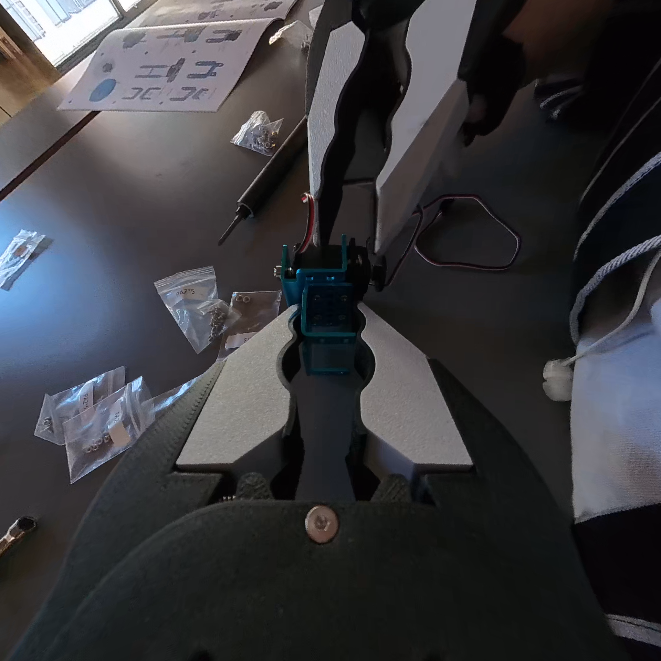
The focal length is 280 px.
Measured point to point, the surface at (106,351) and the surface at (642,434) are 29.9 centimeters apart.
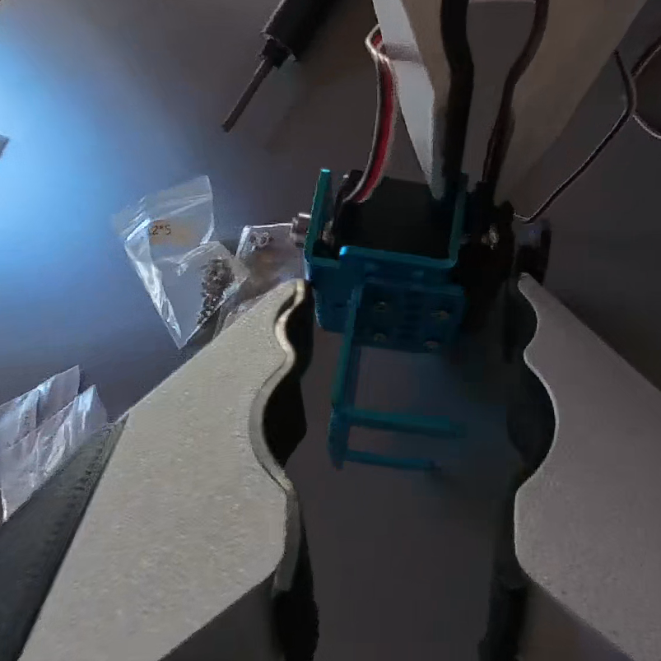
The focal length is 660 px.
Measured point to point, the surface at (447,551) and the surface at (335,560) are 3.4 centimeters apart.
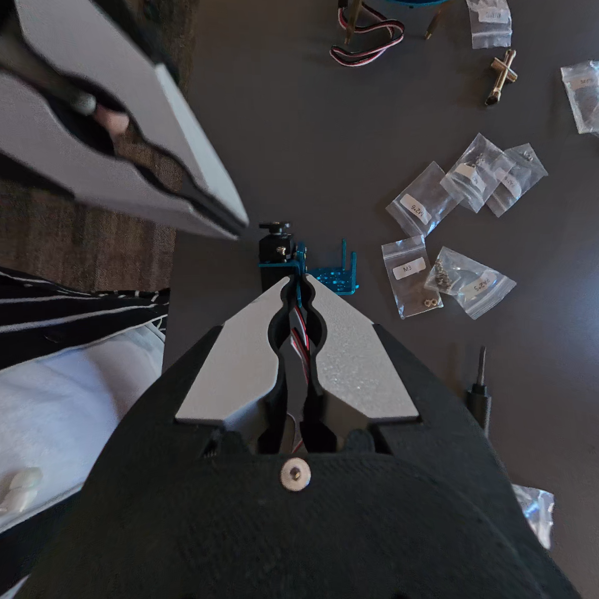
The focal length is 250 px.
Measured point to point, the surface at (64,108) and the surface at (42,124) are 1.4 centimeters apart.
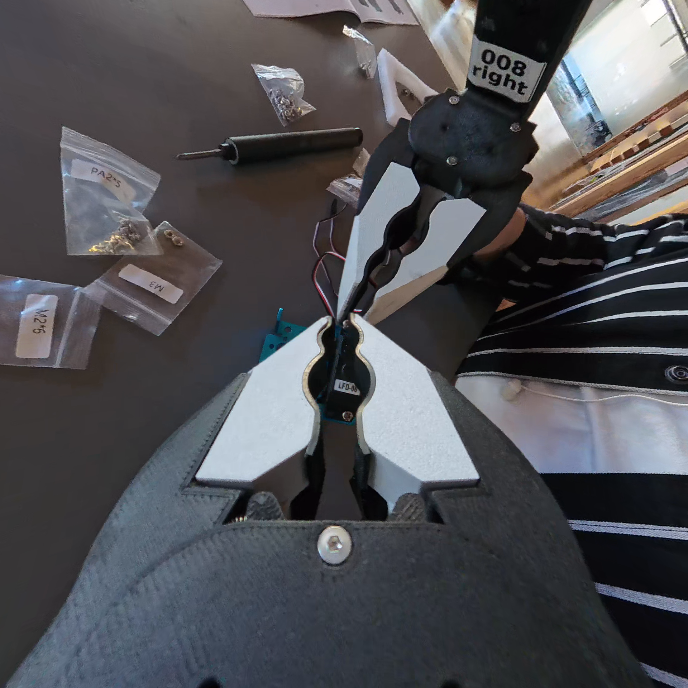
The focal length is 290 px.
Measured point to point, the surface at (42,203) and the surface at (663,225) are 48.7 centimeters apart.
